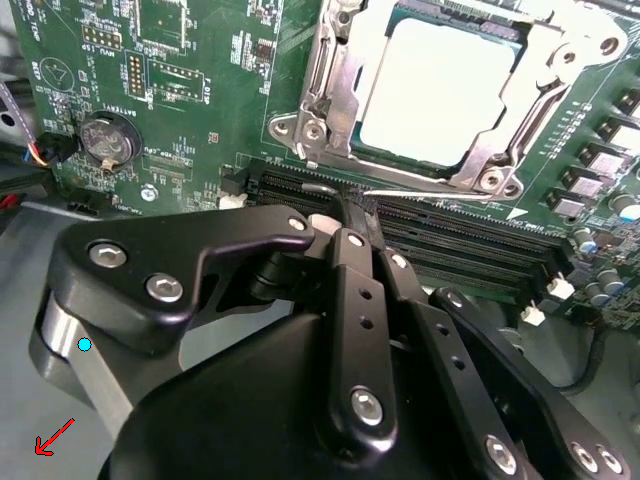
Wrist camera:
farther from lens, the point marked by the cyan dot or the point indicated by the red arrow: the point indicated by the red arrow
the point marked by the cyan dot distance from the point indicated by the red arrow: 3.0 inches
